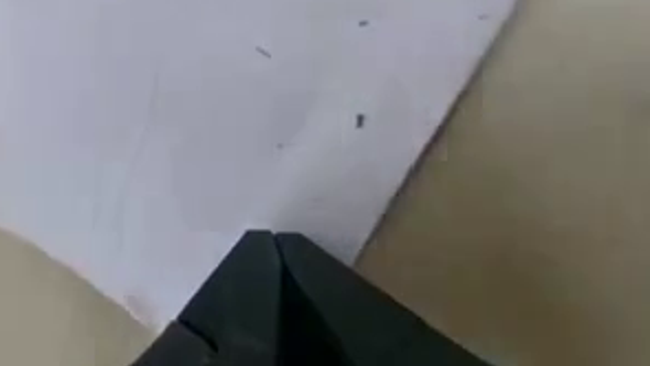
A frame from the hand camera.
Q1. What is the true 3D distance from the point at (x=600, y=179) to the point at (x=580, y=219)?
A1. ~5mm

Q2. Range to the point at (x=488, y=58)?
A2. ~91mm

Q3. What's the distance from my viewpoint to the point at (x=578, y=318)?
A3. ~91mm

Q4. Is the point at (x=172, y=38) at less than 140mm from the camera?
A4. yes

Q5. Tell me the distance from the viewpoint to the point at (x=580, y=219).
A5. ~90mm

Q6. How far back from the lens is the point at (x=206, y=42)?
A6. ~102mm

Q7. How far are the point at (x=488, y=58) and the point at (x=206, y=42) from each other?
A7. ~39mm

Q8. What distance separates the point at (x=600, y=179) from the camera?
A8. ~89mm

